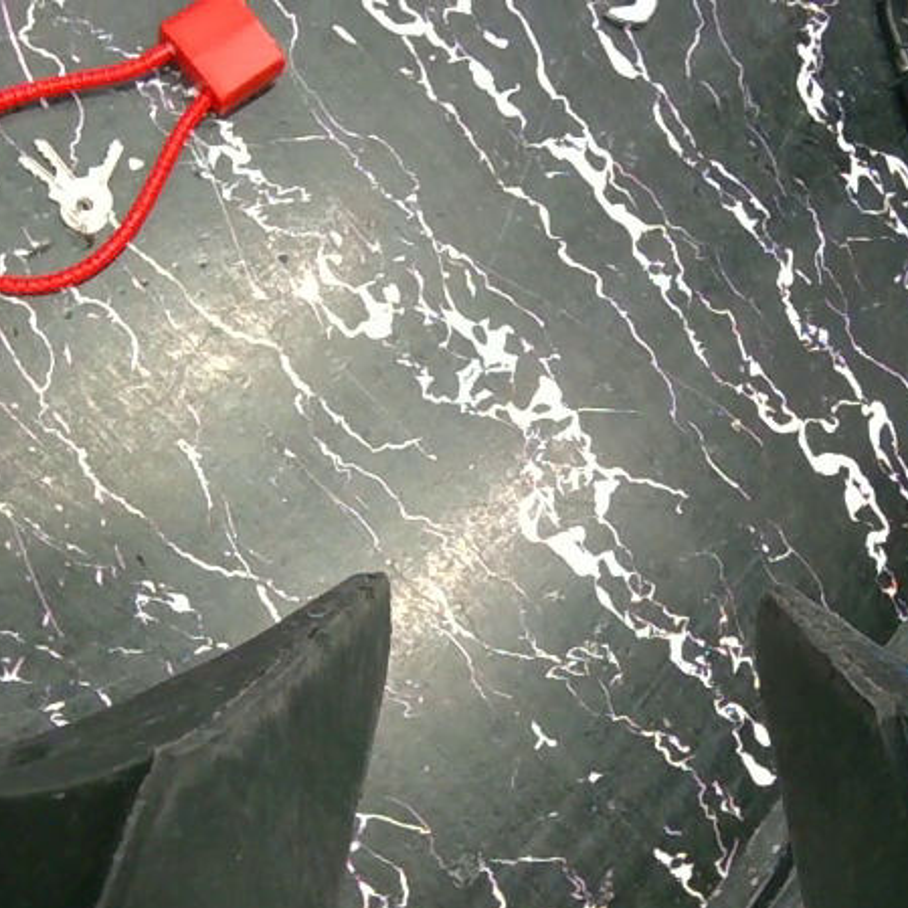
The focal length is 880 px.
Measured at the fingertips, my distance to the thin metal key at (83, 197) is 26.5 cm.
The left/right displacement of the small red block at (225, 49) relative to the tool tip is 12.8 cm to the left.
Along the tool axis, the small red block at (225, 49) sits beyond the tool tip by 24.5 cm.
